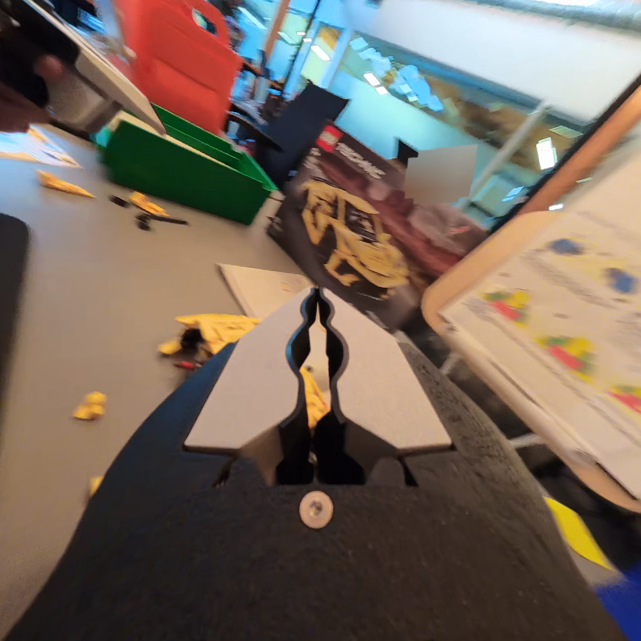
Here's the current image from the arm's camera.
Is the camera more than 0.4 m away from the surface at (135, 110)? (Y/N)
N
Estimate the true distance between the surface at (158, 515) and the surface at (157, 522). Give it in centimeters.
0.5 cm
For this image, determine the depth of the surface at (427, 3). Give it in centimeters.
367.8 cm
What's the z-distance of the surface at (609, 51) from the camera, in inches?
102.1 in
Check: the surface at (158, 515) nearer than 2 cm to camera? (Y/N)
N
